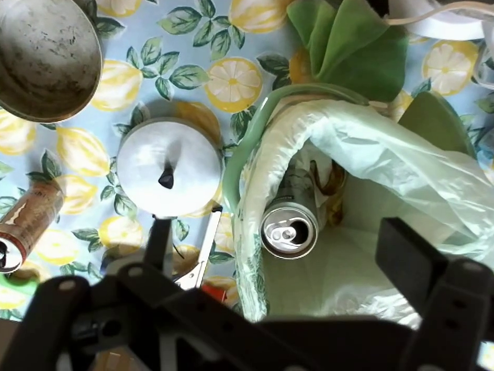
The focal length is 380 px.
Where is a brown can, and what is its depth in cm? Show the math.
Position in the image: (24, 221)
Opposite edges: (9, 210), (41, 235)
Size in the image = √((41 − 9)² + (235 − 210)²) = 41 px
Real size ≈ 5.1 cm
Depth = focal length × real size / size in the image = 380 × 5.1 / 41 = 47.3 cm
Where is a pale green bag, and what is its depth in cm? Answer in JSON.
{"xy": [396, 145], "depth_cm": 31.7}
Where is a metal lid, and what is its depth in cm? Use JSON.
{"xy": [169, 171], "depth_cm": 53.3}
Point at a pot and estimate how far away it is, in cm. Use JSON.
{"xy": [36, 61], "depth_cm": 51.1}
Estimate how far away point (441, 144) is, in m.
0.386
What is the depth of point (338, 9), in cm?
47.7
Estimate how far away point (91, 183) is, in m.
0.593
